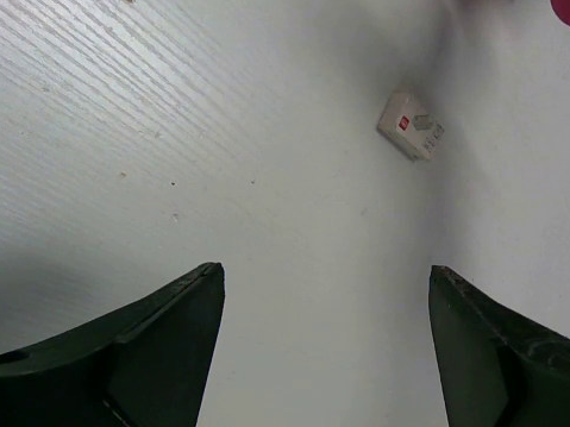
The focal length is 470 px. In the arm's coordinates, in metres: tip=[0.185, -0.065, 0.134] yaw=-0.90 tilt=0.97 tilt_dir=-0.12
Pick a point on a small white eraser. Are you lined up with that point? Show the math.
Small white eraser: at (406, 123)
Where the gripper would land if lowered vertically: (152, 210)
Offset right in the picture ≈ 0.178 m
Offset up in the picture ≈ 0.036 m
Picture right, in the arm's axes = (cos(yaw), sin(yaw)) = (cos(-0.90), sin(-0.90)) = (0.622, -0.783)
Picture up, in the arm's axes = (-sin(yaw), cos(yaw)) = (0.783, 0.622)
Move = offset right × picture right + offset up × picture up = 0.178 × (0.622, -0.783) + 0.036 × (0.783, 0.622) = (0.139, -0.117) m
Goal = tip + move = (0.185, -0.065) + (0.139, -0.117) = (0.324, -0.182) m
Distance to move = √(0.139² + (-0.117)²) = 0.182 m
Lined up (within 0.02 m)? 0.182 ≥ 0.02, so no
